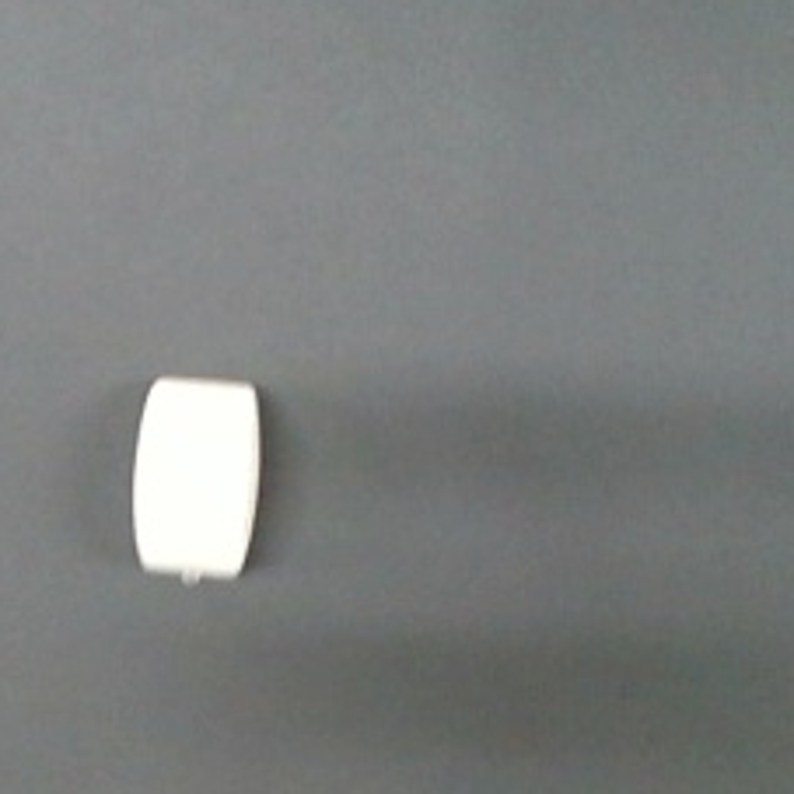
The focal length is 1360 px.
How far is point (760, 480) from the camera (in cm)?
43.8
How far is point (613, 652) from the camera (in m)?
0.456
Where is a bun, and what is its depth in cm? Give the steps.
Pixel: (201, 480)
Edge pixels: (192, 582), (200, 380)
Apparent span = √((200 - 192)² + (582 - 380)²) = 202 px
Physical span ≈ 6.4 cm
Distance = focal length × physical span / apparent span = 1360 × 6.4 / 202 = 43.1 cm
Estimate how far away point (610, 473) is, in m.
0.441
